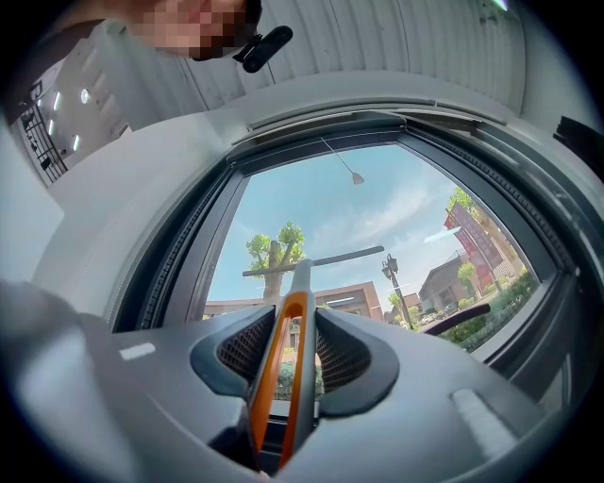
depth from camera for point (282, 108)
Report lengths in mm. 915 millimetres.
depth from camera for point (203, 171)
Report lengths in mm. 458 millimetres.
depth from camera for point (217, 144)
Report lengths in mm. 559 millimetres.
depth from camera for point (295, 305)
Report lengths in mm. 101 millimetres.
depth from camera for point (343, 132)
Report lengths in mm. 484 millimetres.
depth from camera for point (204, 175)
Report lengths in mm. 446 millimetres.
